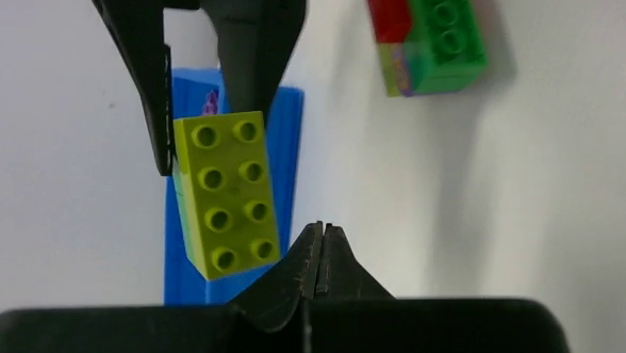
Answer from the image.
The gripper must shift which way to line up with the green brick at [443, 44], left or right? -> right
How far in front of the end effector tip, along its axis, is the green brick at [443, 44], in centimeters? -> roughly 10.5 centimeters
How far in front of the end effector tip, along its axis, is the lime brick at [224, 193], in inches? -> roughly 0.7 inches
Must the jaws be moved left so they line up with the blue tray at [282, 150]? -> yes
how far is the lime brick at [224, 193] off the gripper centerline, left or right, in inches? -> 1.5 inches to the left
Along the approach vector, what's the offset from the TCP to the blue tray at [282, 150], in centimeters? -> roughly 21.0 centimeters
